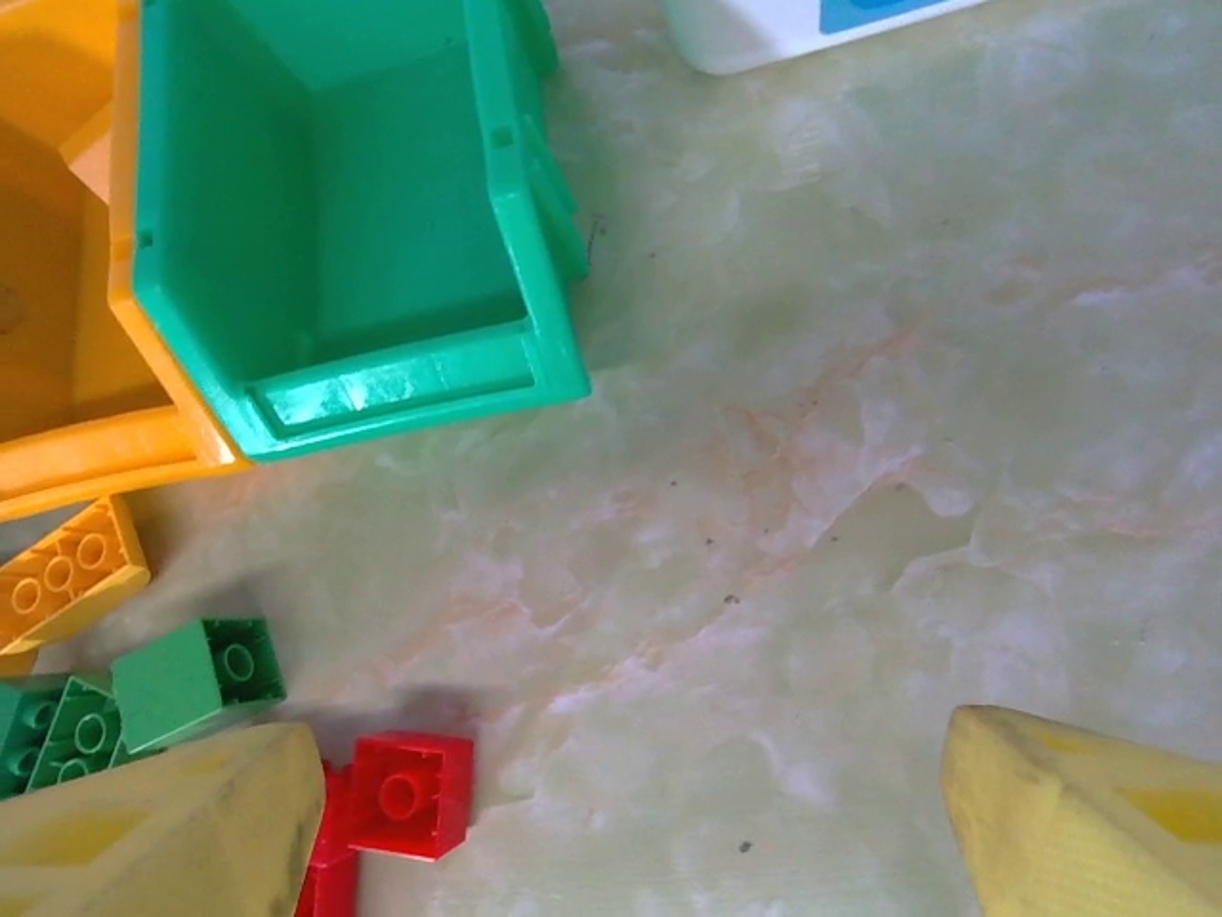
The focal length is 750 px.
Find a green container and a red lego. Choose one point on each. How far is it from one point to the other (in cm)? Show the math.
Green container: pixel (325, 211), depth ≈ 30.0 cm
Red lego: pixel (407, 793), depth ≈ 22.7 cm
Offset across the image ≈ 21.1 cm
Depth offset = 30.0 − 22.7 = 7.3 cm
Straight-line distance = √(offset across the image² + depth offset²) = √(21.1² + 7.3²) = 22.3 cm
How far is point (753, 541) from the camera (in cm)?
23.5
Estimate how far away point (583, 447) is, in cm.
25.6
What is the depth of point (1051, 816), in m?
0.071
